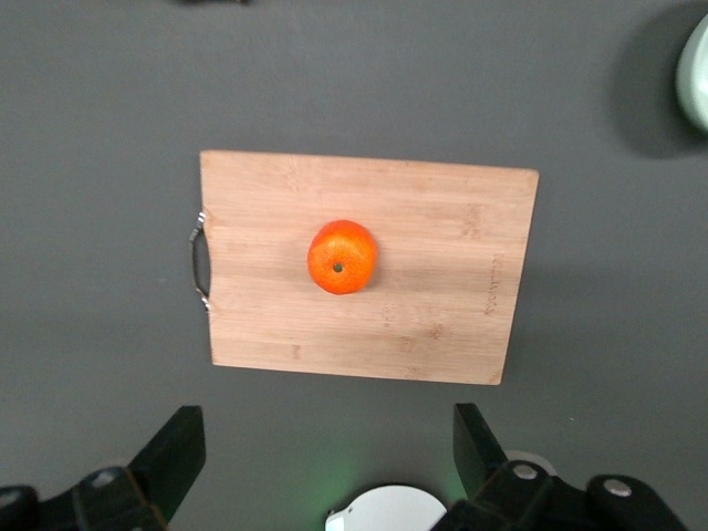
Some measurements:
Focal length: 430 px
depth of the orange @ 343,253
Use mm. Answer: 388
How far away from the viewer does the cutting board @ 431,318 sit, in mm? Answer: 464
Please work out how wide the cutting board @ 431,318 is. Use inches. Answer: 12.8
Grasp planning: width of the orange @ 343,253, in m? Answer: 0.061
